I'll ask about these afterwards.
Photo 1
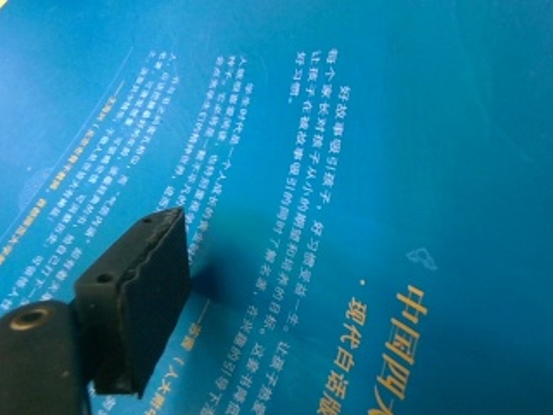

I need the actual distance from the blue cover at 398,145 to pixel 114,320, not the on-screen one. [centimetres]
6.8 cm
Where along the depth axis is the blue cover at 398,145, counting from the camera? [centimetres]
8.6 cm
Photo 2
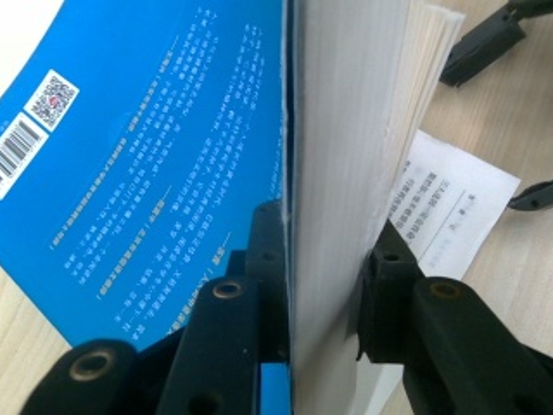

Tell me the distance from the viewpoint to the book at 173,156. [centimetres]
21.7 cm
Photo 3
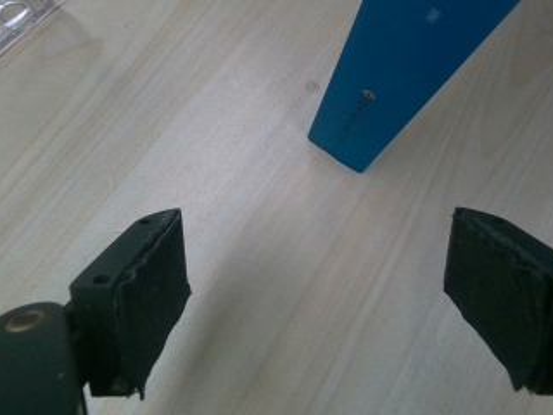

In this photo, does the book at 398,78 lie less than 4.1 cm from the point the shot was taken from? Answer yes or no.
no
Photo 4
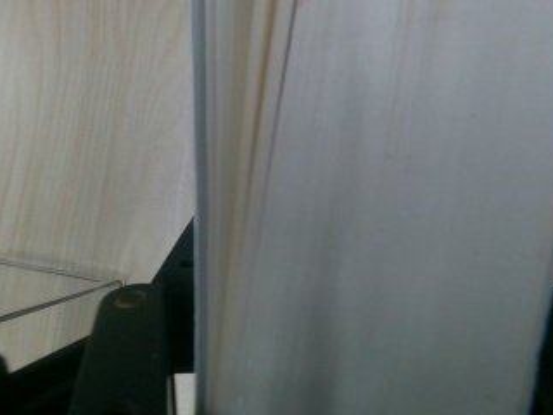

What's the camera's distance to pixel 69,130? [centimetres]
29.7 cm
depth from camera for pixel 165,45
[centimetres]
29.6 cm
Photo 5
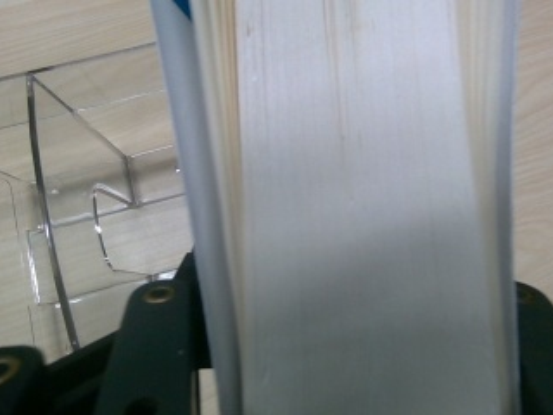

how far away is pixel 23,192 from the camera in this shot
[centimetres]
29.5 cm
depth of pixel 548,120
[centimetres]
31.5 cm
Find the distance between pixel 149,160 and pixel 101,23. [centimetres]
13.2 cm
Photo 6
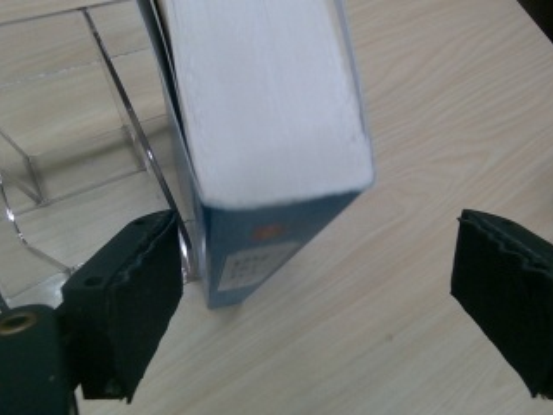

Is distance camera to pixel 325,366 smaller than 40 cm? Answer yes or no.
yes
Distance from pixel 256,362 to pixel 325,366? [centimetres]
5.4 cm
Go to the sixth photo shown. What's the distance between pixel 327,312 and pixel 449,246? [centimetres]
13.4 cm
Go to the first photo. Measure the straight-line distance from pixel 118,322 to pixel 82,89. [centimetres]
11.1 cm
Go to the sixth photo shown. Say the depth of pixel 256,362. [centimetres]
27.8 cm
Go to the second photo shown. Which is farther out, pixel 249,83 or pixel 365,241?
pixel 249,83
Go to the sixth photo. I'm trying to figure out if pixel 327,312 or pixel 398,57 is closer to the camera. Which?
pixel 327,312
